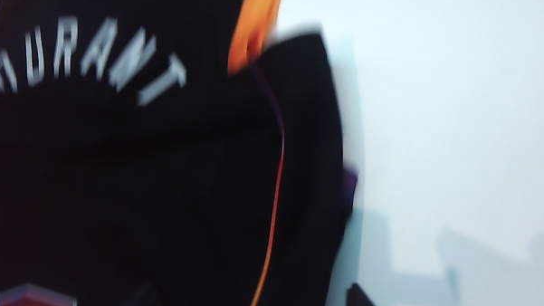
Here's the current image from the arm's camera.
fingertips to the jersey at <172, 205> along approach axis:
0.133 m
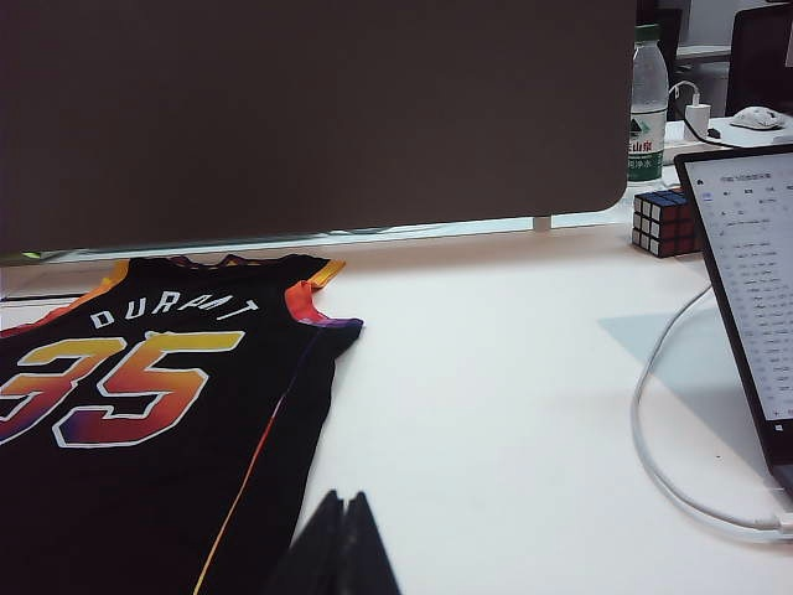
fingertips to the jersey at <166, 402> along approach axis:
0.273 m
